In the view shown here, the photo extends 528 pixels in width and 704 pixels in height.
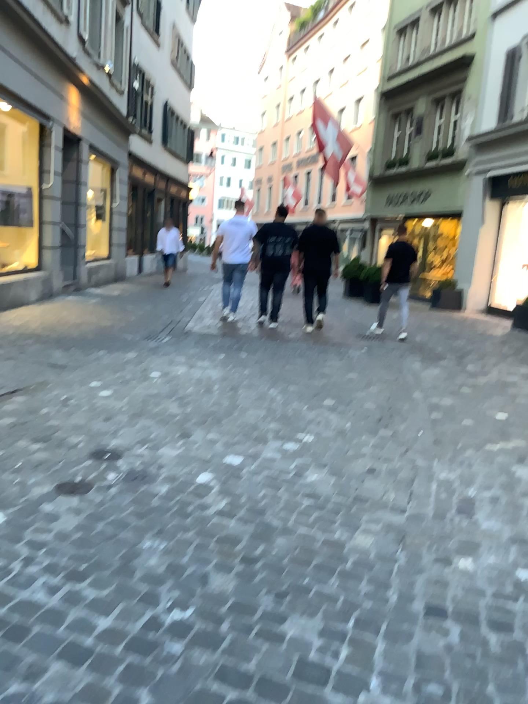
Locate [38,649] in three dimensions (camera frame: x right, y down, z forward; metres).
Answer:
(-0.65, 0.88, 1.69)

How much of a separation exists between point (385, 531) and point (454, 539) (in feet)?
0.99

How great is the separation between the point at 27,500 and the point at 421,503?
1871 millimetres

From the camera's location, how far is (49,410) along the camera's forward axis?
3916 millimetres

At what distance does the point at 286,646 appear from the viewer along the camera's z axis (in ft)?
5.89

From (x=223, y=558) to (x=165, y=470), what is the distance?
0.88m

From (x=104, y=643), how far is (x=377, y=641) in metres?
0.84

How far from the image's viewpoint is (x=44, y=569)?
2.08m

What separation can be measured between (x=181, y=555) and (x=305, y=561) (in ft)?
1.60

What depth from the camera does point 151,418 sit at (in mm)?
3924

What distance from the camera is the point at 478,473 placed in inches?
135

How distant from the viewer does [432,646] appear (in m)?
1.87

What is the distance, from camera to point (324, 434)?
3949 mm

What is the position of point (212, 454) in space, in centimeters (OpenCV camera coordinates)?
(-29, 63, 338)

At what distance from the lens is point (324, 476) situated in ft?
10.6

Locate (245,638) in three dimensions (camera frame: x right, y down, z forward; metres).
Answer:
(-0.06, 0.91, 1.82)

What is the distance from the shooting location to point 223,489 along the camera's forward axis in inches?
114
